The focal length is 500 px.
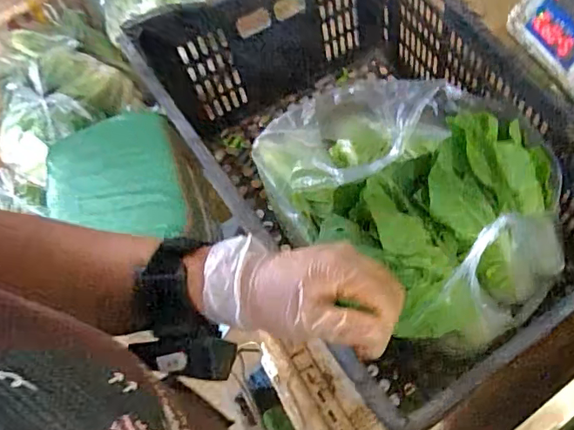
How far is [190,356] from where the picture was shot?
366mm

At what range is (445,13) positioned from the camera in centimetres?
69.0

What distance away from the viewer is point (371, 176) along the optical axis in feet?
1.857

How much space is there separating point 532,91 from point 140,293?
1.761ft

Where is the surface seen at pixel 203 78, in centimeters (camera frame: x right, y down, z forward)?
(-10.4, -19.0, 80.1)

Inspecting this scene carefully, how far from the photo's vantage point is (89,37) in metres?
1.817

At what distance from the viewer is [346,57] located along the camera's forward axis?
885 mm

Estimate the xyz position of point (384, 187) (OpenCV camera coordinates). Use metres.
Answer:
(0.115, -0.030, 0.559)

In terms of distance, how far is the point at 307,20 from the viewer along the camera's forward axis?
77.1 cm

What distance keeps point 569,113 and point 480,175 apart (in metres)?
0.170

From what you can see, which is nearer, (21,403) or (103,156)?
(21,403)

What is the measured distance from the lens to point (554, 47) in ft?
2.040

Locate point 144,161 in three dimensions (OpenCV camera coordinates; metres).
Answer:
(-0.352, -0.130, 1.504)

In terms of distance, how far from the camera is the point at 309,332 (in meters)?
0.305

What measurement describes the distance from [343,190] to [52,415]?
16.15 inches

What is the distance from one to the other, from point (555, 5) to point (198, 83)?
50.0cm

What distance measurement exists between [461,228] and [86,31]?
1.570 meters

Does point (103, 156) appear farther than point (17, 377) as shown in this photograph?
Yes

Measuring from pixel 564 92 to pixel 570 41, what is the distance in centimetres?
6.4

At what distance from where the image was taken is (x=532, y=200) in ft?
1.735
